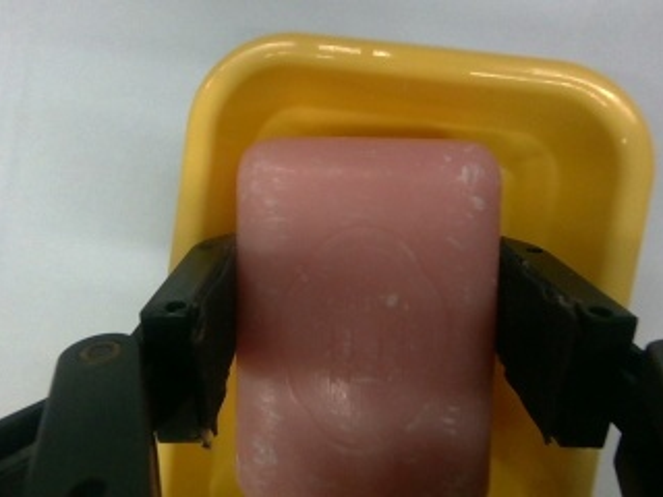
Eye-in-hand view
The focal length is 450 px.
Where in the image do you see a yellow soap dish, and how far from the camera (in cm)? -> [398, 94], 9.6 centimetres
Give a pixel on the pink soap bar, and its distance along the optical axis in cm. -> [367, 309], 7.5 centimetres
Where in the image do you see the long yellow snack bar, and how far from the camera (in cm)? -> I'd need a view that shows the long yellow snack bar, and this one doesn't.
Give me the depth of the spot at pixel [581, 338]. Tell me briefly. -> Roughly 6.6 centimetres.
